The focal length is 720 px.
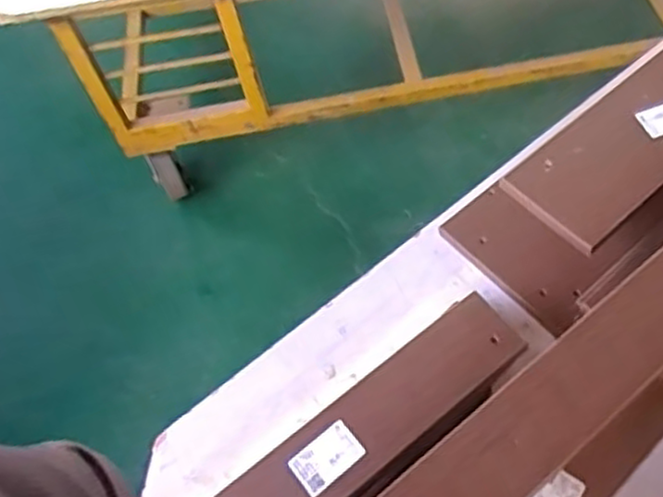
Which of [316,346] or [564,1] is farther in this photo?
[564,1]

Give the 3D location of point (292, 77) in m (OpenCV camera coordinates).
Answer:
(-0.123, -0.547, 2.274)

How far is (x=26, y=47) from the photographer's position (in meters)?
1.904

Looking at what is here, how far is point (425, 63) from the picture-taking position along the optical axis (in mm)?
2377

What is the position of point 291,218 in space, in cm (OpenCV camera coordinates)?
(-10.0, -7.9, 186.3)

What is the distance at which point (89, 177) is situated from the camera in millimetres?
1973

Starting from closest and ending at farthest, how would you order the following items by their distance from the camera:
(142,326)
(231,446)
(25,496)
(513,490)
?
(25,496) → (513,490) → (231,446) → (142,326)

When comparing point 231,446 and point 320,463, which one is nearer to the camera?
point 320,463

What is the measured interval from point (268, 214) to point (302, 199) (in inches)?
3.73

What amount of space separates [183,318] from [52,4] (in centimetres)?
75.4

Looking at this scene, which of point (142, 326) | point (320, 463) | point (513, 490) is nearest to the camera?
point (513, 490)

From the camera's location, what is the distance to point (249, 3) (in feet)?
6.677

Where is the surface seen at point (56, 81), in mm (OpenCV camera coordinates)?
(-713, -438, 1921)

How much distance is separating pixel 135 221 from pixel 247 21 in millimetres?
664

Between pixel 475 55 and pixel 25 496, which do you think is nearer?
pixel 25 496

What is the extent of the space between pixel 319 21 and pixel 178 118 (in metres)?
0.597

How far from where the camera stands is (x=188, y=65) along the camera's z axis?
1.650 m

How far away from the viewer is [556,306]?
0.813 meters

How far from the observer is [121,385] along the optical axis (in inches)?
68.20

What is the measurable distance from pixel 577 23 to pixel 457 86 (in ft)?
2.106

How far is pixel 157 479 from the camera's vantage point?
778mm

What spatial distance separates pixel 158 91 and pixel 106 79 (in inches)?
4.64

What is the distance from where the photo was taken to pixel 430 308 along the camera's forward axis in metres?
0.843
